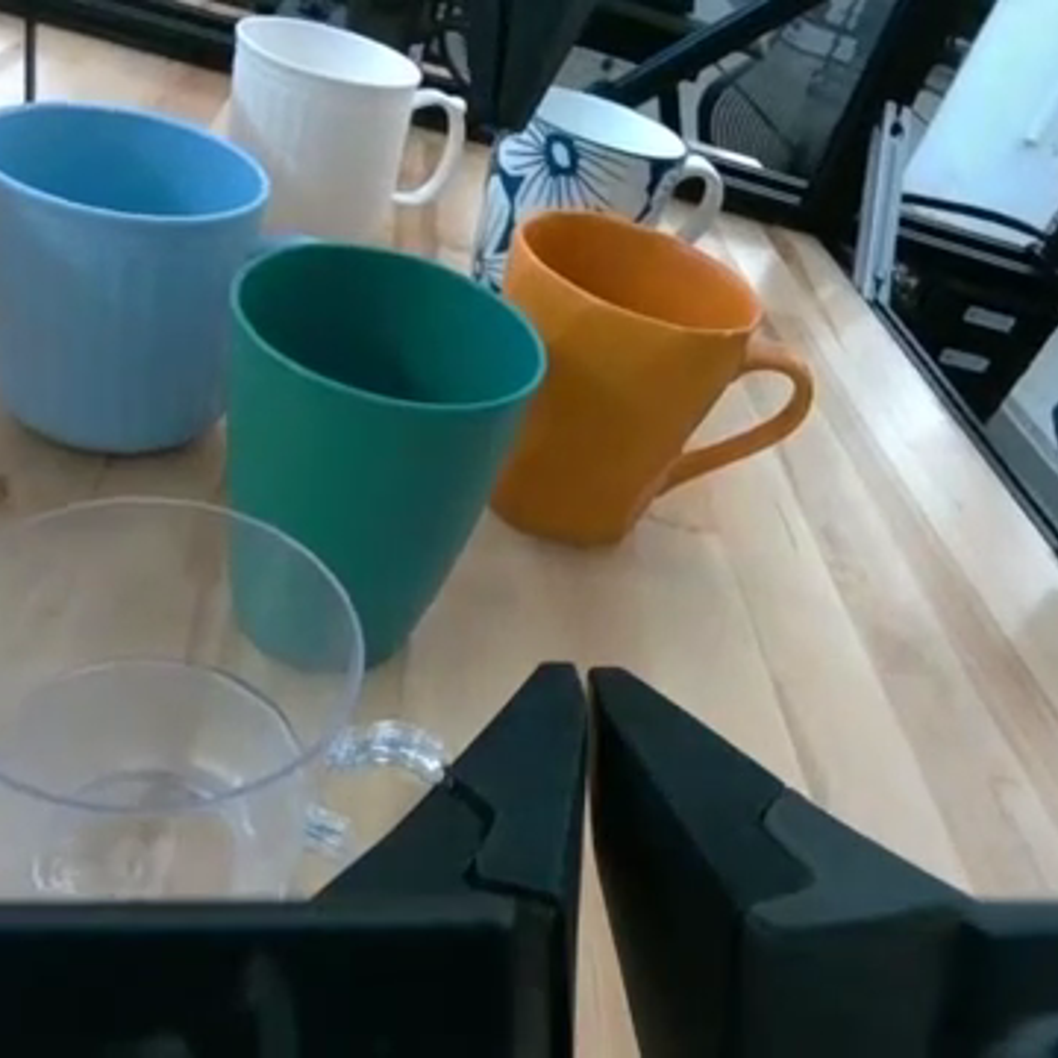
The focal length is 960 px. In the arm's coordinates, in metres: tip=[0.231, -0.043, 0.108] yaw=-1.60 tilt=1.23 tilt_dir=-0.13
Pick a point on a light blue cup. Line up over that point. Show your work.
Light blue cup: pixel (116, 271)
Where the gripper would land: below the picture
Error right in the picture ≈ -0.107 m
Error up in the picture ≈ 0.187 m
Picture right, in the arm's axes = (cos(yaw), sin(yaw)) = (cos(-1.60), sin(-1.60)) = (-0.029, -1.000)
Picture up, in the arm's axes = (-sin(yaw), cos(yaw)) = (1.000, -0.029)
Move = error right · picture right + error up · picture up = -0.107 · (-0.029, -1.000) + 0.187 · (1.000, -0.029) = (0.190, 0.102) m
Target = tip + move = (0.231, -0.043) + (0.190, 0.102) = (0.421, 0.059) m
Length of the move = √(0.190² + 0.102²) = 0.216 m
Lined up to begin with (within 0.02 m)? 0.216 ≥ 0.02, so no
